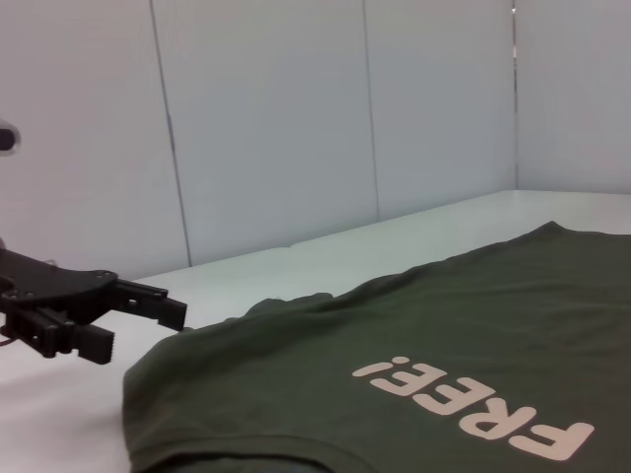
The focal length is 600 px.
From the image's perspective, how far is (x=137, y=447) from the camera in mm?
392

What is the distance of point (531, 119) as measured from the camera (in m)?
1.264

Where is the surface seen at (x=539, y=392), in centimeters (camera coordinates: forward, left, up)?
(41.0, -14.8, -10.5)

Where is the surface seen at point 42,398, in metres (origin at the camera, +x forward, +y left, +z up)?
(0.499, 0.230, -0.132)

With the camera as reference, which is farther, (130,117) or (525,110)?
(525,110)

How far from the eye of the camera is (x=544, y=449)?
344mm

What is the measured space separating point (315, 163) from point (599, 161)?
1.810ft

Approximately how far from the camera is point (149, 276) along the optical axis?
0.901 m

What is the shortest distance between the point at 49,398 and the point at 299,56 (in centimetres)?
69.3

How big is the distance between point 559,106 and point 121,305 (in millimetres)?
1008

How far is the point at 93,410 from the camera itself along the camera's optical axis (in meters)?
0.468

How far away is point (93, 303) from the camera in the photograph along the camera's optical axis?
47.1 centimetres

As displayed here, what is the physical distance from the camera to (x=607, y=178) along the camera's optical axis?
1.141m

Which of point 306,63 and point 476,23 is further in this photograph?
point 476,23

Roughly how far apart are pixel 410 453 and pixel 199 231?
0.650 metres

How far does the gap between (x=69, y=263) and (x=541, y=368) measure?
653mm

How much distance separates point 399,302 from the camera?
63.3 cm

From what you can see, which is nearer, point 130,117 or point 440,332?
point 440,332

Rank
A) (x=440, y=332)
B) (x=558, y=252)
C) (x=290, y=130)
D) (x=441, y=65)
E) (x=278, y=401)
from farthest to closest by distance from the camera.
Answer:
(x=441, y=65)
(x=290, y=130)
(x=558, y=252)
(x=440, y=332)
(x=278, y=401)

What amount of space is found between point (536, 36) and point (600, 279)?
29.52 inches

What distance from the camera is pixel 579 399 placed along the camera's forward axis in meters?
0.395

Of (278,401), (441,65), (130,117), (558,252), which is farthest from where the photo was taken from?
(441,65)

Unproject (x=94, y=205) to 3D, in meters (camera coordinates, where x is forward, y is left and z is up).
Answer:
(0.851, 0.322, 0.047)
